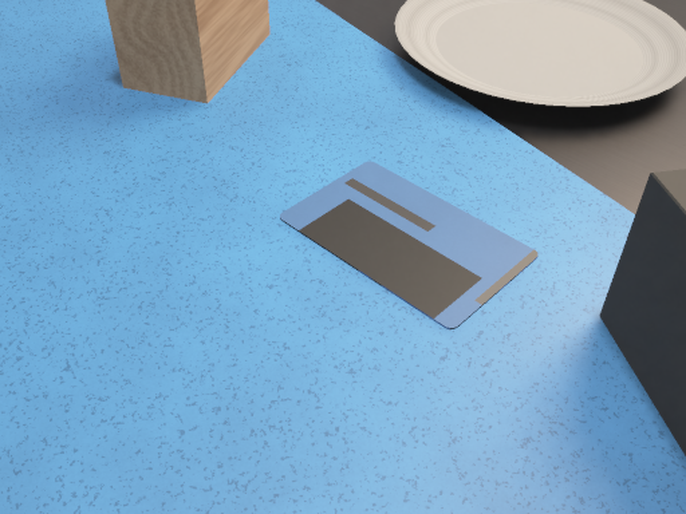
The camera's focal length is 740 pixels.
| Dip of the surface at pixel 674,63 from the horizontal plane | 21 degrees |
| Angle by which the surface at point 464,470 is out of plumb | 90 degrees |
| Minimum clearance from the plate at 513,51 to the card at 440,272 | 0.064 m |
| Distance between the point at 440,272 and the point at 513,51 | 0.177 m |
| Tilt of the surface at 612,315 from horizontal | 90 degrees |
